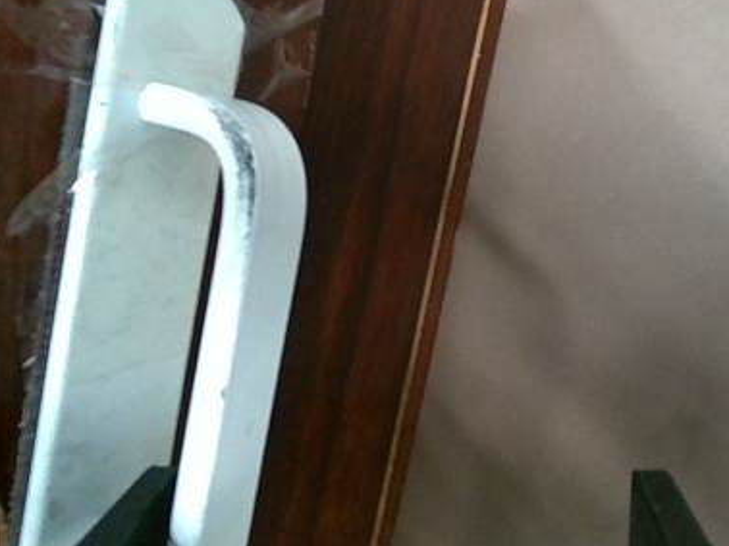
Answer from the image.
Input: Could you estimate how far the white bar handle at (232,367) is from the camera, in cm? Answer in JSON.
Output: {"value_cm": 12.7}
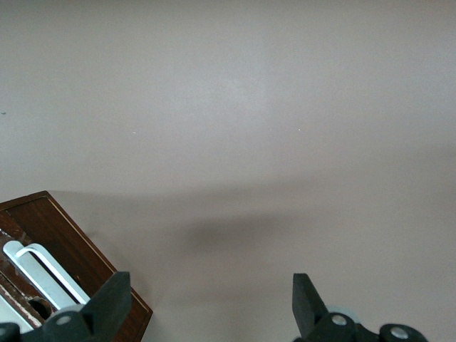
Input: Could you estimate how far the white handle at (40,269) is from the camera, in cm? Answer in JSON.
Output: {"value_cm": 41.7}
